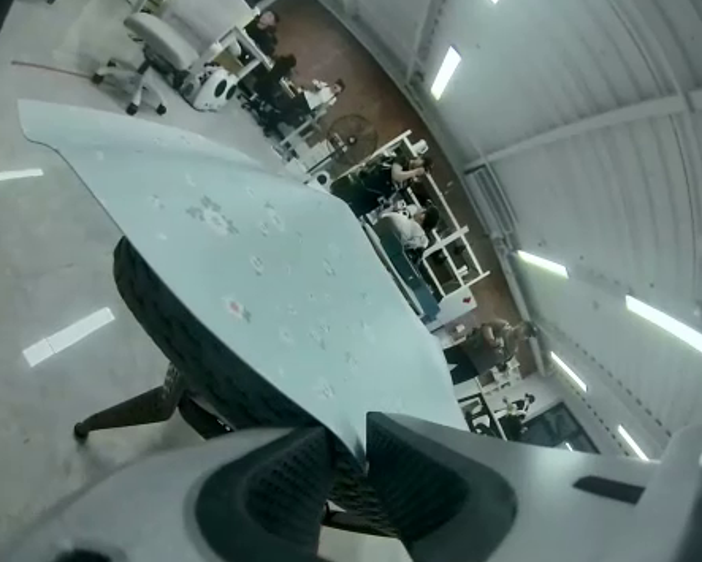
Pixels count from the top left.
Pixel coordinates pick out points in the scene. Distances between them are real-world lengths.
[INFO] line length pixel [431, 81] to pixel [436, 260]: 11 ft.
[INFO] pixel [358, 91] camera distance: 13 ft.
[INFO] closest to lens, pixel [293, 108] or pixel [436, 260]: Pixel [293, 108].
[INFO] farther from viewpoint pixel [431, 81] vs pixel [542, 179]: Pixel [431, 81].
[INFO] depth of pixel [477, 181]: 12 ft.
